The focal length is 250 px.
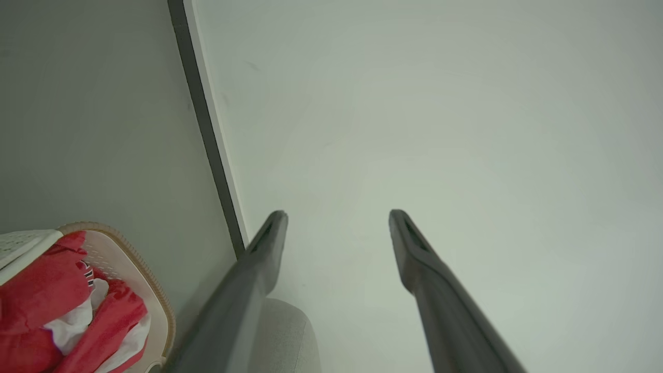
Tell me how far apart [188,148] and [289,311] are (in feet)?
1.762

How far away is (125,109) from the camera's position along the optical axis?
49.4 centimetres

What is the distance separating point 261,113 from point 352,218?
1.361 ft

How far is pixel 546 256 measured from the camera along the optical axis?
79.4cm

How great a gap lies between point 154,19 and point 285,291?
0.931 m

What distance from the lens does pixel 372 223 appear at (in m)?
0.814

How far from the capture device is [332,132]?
0.697 m

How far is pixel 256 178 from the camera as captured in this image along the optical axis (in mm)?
788

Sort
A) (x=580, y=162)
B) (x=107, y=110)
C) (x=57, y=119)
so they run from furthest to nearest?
(x=580, y=162), (x=107, y=110), (x=57, y=119)

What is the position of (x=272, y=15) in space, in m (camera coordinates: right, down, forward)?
(-0.144, -0.434, 0.586)

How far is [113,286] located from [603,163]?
111.4 centimetres

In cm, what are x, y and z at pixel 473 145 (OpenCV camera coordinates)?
(37.5, -14.0, 67.2)

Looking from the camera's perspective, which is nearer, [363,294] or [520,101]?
[520,101]

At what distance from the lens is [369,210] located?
0.794 meters

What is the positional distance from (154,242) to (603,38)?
112.5 cm

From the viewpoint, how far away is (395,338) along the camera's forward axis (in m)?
1.052

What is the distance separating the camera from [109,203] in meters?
0.465

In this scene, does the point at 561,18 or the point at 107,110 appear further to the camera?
the point at 561,18

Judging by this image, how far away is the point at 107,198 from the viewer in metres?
0.462

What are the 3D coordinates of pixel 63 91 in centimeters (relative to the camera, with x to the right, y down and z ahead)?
(-43.8, -17.3, 38.3)

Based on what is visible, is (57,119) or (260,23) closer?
(57,119)

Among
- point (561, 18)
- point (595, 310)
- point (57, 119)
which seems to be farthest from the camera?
point (595, 310)

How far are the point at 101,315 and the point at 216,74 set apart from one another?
59.3 centimetres
